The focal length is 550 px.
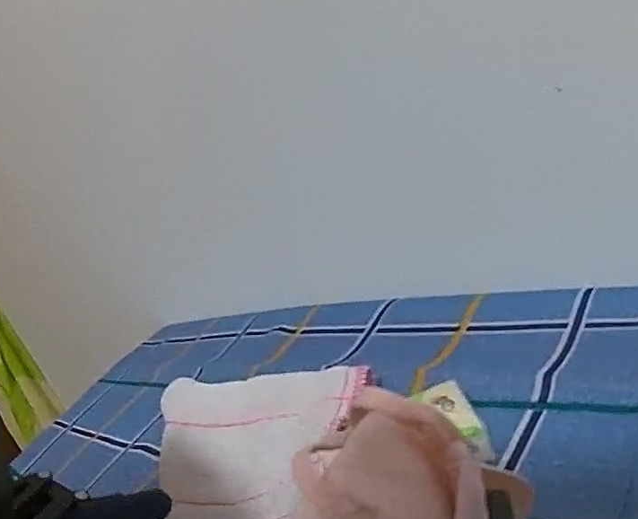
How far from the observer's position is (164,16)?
0.474 metres

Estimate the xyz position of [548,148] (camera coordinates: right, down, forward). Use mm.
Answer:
(155, -82, 356)

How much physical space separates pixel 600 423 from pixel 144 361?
521 millimetres

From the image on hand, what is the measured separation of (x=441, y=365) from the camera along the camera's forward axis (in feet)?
1.215

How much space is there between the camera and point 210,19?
452mm

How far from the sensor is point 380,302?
1.645ft

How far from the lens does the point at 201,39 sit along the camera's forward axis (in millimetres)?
465

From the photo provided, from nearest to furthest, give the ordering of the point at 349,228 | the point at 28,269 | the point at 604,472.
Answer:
the point at 604,472
the point at 349,228
the point at 28,269

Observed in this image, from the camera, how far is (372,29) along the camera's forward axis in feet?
1.262

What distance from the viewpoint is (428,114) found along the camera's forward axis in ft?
1.294

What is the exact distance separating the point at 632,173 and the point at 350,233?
0.243 m

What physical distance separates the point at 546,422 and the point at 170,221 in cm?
44.4

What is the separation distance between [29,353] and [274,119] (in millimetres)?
810

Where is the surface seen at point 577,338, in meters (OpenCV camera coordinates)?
(0.169, 0.050, 0.331)

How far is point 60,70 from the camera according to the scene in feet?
1.884

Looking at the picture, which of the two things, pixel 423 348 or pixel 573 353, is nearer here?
pixel 573 353

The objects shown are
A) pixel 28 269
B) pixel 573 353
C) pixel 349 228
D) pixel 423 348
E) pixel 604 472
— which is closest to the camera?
pixel 604 472

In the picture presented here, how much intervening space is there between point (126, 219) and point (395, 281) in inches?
13.06

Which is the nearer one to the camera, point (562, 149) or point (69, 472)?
point (562, 149)

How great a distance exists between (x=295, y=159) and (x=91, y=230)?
0.336m

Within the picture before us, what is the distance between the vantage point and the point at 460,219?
1.388ft

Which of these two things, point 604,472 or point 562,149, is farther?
point 562,149

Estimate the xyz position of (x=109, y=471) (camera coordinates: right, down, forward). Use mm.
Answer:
(-191, 172, 433)
